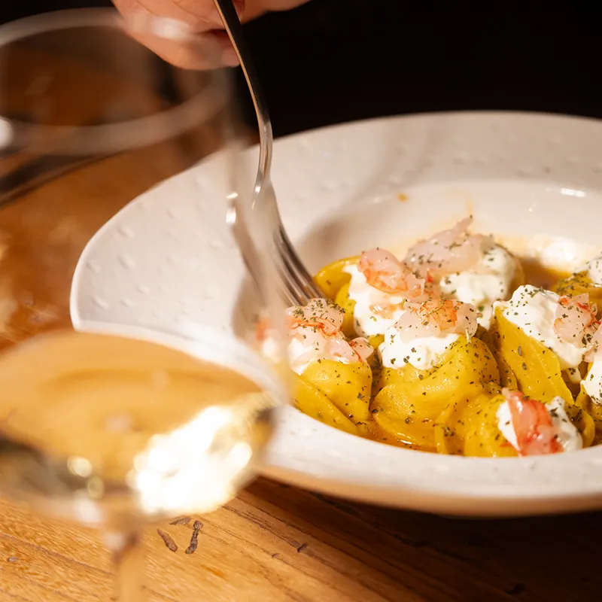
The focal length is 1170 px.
whats closer to the camera the yellow pasta seen at 433,392 or the point at 442,491
Options: the point at 442,491 | the yellow pasta seen at 433,392
the point at 442,491

Which sits closer to the camera, the point at 138,443 or the point at 450,390, in this frame?
Options: the point at 450,390 | the point at 138,443
the point at 138,443

More than 26 cm between the camera and the pink shrimp seen at 448,251?
Options: Yes | No
Yes

So how far is the pink shrimp seen at 448,251 from the yellow pasta seen at 433,392?
Options: 6.7 cm | 13.0 cm | 25.2 cm
6.7 cm

